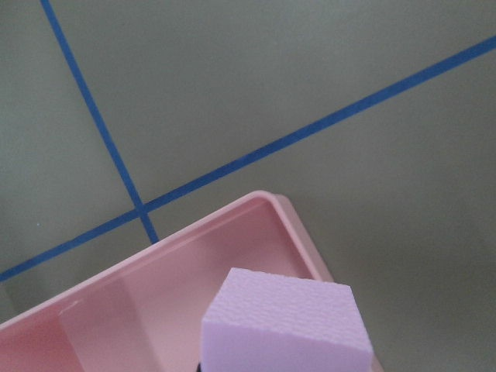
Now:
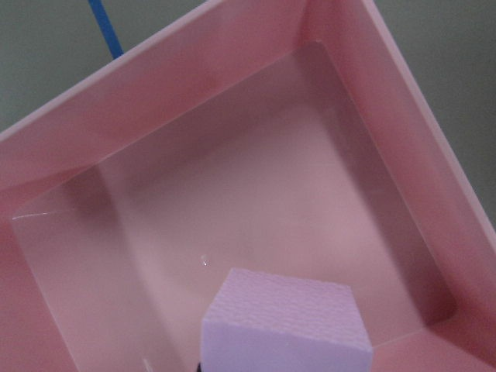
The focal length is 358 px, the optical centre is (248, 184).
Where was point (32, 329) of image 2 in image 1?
out of view
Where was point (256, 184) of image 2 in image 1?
hidden
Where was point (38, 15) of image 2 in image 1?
[66, 191]
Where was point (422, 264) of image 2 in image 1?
out of view
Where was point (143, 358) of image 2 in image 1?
out of view
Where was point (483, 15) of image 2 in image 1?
[377, 215]
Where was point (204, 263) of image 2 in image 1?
out of view
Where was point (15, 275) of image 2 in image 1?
out of view
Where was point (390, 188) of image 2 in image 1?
hidden
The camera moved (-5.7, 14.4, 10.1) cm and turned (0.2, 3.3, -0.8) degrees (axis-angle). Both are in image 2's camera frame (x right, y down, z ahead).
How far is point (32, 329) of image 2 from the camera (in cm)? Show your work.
Match in image 1: out of view, so can't triangulate
Depth by eye ≈ 28.7 cm
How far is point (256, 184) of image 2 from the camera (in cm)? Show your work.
Match in image 1: hidden, so can't triangulate
Depth by eye ≈ 26.6 cm
